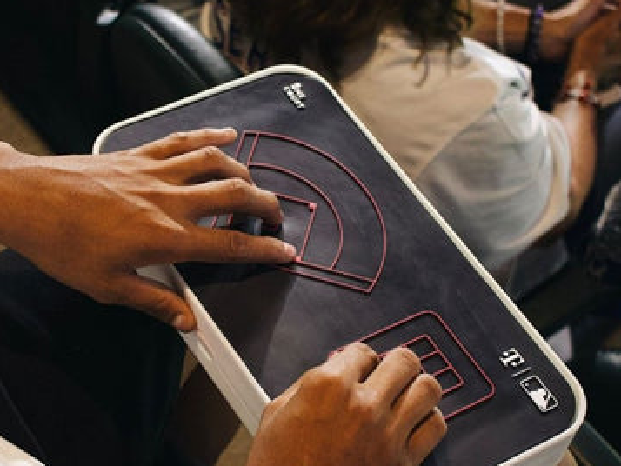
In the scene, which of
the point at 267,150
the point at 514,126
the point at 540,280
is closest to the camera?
the point at 267,150

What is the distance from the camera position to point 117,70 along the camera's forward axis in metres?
1.13

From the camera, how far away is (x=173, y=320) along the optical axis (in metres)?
0.80

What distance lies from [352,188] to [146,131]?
0.68 ft

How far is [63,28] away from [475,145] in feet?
2.24

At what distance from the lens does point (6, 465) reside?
0.84 m

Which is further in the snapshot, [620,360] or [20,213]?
[620,360]

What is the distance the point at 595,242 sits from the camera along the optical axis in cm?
142

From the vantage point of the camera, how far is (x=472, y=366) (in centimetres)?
77

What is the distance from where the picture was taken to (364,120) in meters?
1.12

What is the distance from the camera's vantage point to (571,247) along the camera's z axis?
1493 millimetres

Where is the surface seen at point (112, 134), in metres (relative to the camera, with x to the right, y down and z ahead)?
(-0.19, -0.09, 0.91)

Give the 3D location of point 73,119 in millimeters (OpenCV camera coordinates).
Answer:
(-402, -194, 1626)

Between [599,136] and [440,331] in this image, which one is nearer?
[440,331]

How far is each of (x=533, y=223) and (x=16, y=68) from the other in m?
1.07

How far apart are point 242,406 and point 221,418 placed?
381mm

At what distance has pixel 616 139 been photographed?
144 cm

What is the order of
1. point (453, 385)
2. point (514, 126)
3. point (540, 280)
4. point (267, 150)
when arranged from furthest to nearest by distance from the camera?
point (540, 280)
point (514, 126)
point (267, 150)
point (453, 385)

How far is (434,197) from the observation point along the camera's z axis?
3.68ft

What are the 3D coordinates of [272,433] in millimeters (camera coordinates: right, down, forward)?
(-28, 149, 705)

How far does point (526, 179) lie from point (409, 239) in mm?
384

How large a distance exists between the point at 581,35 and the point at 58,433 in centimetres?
103

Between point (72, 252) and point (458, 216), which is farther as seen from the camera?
point (458, 216)
